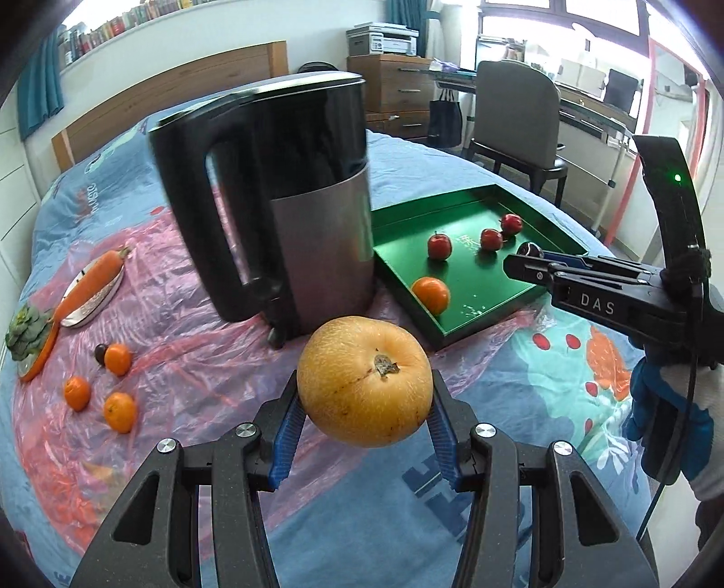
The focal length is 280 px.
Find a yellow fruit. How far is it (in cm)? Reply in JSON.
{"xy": [363, 372], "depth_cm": 8.9}
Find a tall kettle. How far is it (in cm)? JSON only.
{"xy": [283, 145], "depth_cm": 14.7}
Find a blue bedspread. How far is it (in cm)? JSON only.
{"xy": [390, 525], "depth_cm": 16.0}
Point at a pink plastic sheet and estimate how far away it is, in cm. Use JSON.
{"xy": [202, 374], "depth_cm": 24.4}
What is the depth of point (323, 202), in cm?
18.9
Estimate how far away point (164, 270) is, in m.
0.336
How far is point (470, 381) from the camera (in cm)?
23.1
